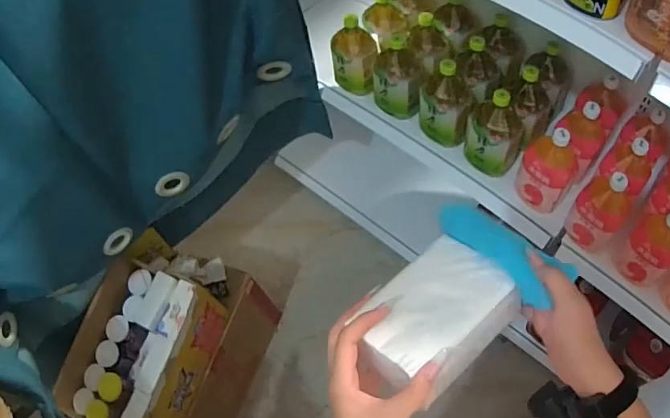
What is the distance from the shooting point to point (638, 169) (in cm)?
76.9

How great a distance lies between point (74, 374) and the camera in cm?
102.0

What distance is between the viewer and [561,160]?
2.655 ft

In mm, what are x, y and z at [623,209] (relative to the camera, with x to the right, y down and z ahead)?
(500, -12, 761)

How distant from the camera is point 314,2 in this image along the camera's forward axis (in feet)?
4.640

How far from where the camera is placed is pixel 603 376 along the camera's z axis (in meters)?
0.344

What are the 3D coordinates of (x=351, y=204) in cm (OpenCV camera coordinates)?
(5.4, -1.5, 158.7)

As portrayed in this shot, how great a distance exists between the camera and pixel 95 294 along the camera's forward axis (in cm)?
103.8

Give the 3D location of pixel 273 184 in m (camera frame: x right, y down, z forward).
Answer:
(-0.209, -0.085, 1.678)

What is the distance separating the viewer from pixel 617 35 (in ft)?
1.721

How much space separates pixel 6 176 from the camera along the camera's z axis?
2.250 feet

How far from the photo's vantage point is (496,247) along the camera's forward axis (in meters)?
0.413
